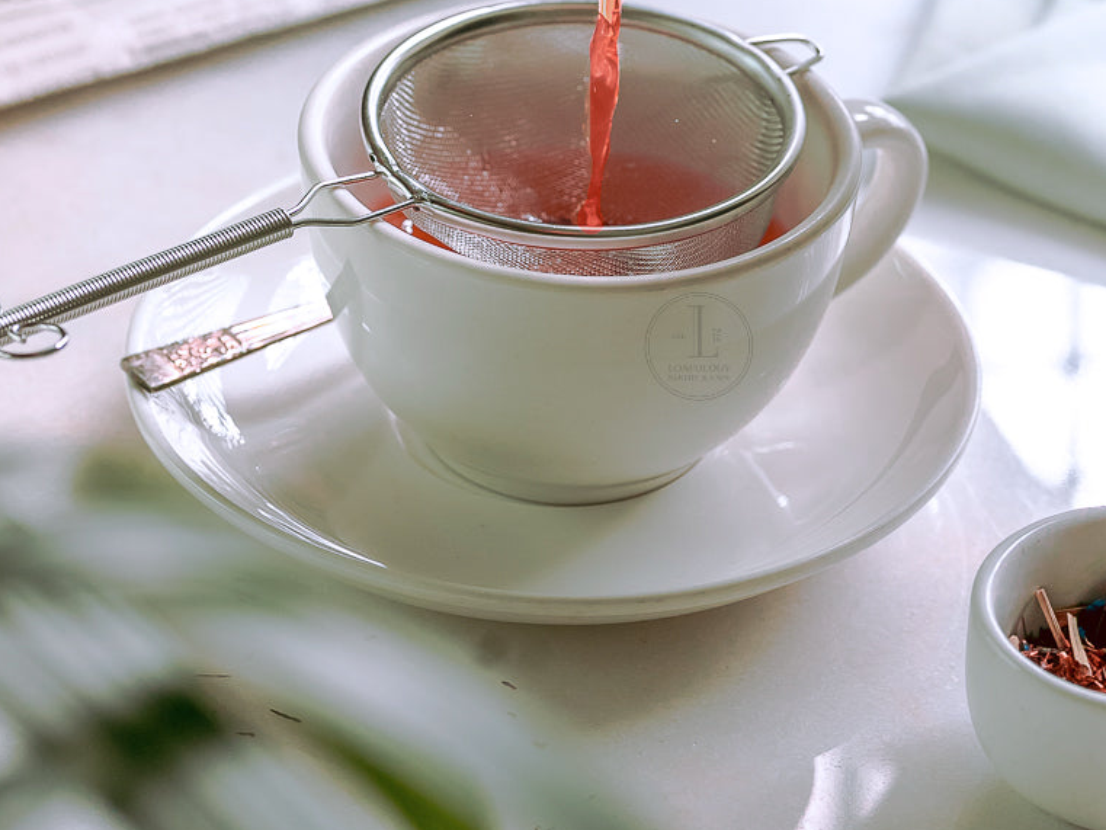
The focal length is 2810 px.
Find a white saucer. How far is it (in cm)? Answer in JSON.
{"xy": [560, 555], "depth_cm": 50.2}
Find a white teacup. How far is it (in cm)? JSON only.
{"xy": [598, 336], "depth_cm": 47.6}
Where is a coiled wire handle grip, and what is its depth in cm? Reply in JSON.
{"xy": [128, 279], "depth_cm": 44.2}
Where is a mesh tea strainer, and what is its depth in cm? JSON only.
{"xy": [515, 157], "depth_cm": 57.0}
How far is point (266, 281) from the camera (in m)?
0.571
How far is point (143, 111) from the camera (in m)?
0.667
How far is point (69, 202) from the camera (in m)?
0.627
